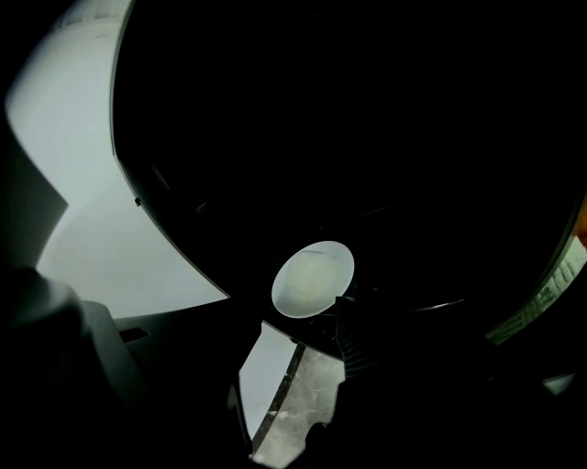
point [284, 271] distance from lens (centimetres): 26
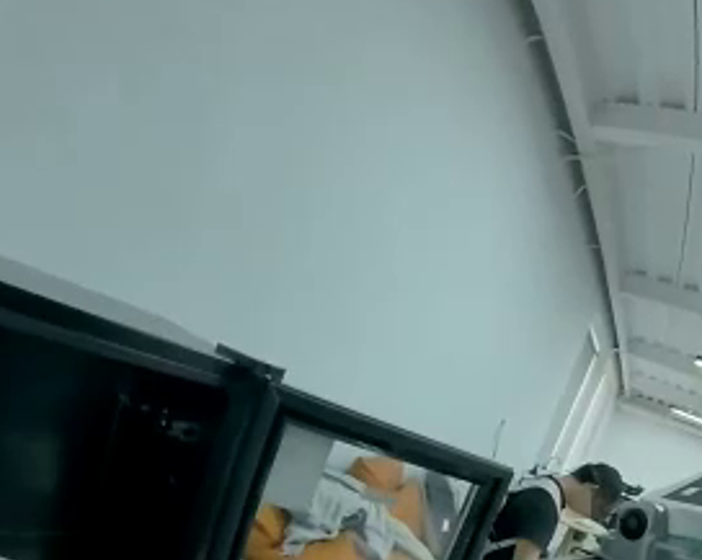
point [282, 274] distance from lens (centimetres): 114
